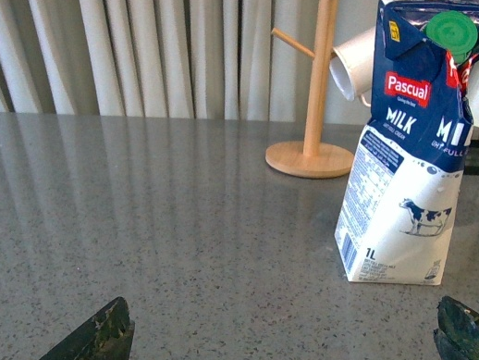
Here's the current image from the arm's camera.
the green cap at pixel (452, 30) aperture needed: 2.9 centimetres
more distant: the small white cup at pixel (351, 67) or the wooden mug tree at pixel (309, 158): The wooden mug tree
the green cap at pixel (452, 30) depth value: 21.5 centimetres
